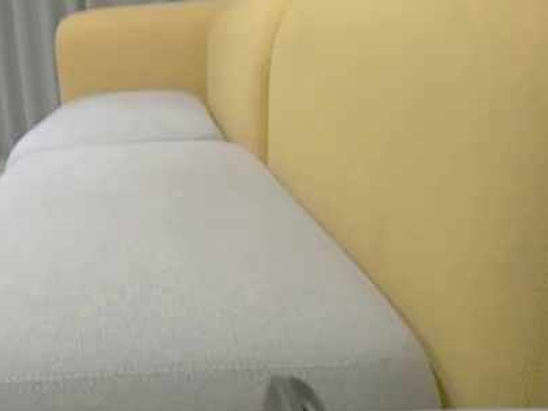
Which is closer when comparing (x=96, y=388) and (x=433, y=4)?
(x=96, y=388)

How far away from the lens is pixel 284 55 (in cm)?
145.1

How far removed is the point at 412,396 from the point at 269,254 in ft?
0.784

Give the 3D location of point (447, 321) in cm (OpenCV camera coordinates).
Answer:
(15.4, 10.7, 64.7)

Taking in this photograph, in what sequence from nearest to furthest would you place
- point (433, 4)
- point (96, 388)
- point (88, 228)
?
1. point (96, 388)
2. point (433, 4)
3. point (88, 228)

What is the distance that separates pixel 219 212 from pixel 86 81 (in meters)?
2.135

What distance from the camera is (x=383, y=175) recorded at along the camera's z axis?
0.834m

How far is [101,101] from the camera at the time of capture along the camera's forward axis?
7.928ft

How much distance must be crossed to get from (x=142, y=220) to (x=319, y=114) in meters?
0.390

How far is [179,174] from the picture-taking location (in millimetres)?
1172

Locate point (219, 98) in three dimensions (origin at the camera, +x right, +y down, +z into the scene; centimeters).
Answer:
(-18.0, -33.1, 226.7)

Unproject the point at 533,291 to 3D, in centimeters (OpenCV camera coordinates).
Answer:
(19.3, 6.9, 56.2)

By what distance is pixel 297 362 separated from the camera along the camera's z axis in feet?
1.881

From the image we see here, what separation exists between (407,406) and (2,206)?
0.689 metres

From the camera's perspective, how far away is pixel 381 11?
901 millimetres

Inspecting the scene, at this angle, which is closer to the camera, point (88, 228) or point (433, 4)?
point (433, 4)

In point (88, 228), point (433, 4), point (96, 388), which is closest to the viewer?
point (96, 388)

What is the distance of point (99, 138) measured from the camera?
1.734 meters

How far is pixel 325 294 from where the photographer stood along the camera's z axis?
0.684 meters

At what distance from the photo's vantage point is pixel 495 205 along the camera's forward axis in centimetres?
59.5

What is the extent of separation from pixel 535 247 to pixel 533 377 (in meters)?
0.103

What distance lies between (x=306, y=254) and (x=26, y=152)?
1.182m
